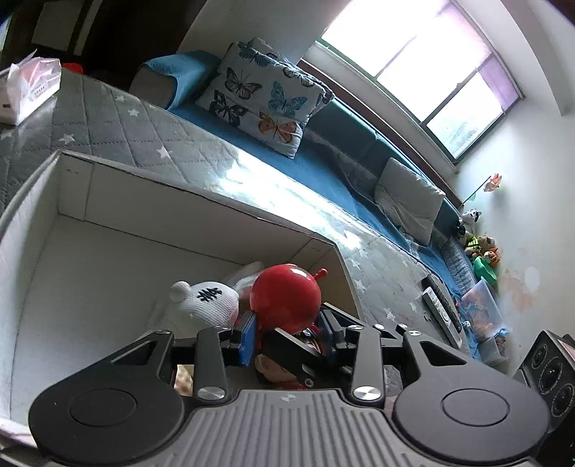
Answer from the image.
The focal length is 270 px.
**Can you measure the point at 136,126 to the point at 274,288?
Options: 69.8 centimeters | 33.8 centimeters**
33.8 centimeters

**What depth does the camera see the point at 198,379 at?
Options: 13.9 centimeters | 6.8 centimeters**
6.8 centimeters

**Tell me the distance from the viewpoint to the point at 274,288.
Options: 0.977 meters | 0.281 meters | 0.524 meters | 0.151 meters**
0.151 meters

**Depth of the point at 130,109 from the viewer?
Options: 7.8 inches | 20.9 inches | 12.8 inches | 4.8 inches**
12.8 inches

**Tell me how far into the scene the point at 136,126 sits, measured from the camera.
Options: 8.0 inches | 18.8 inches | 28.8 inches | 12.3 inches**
12.3 inches

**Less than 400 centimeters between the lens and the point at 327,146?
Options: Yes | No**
Yes

